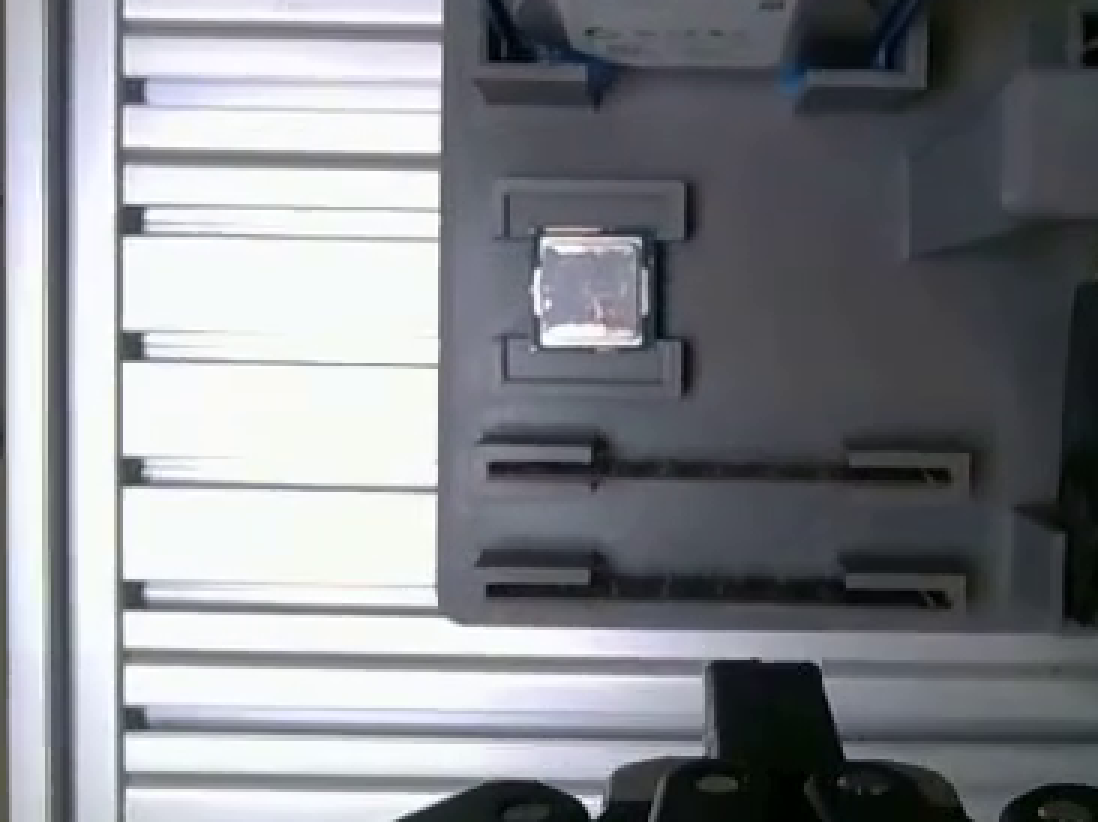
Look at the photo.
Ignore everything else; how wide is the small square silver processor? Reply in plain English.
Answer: I'd say 1.3 inches.
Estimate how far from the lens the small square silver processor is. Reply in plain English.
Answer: The small square silver processor sits about 13.7 inches away.
